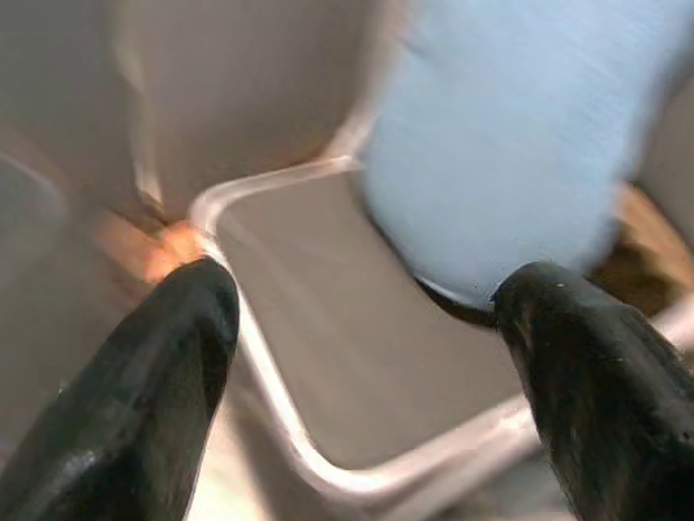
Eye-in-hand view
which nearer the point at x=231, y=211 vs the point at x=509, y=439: The point at x=509, y=439.
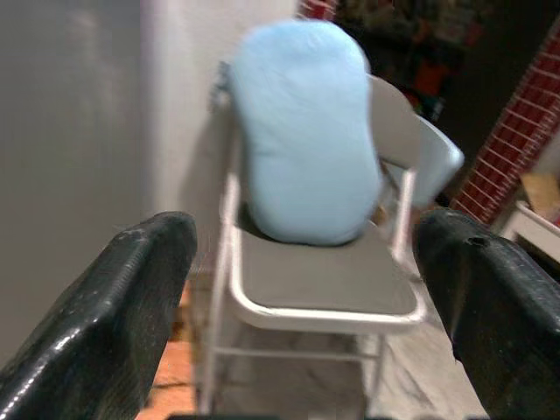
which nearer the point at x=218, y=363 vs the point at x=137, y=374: The point at x=137, y=374.
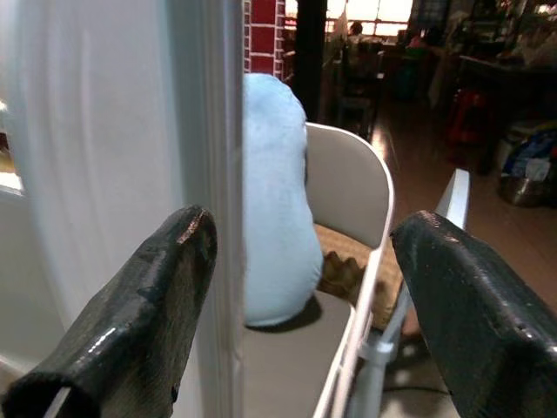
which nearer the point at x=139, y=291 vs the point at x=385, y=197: The point at x=139, y=291.
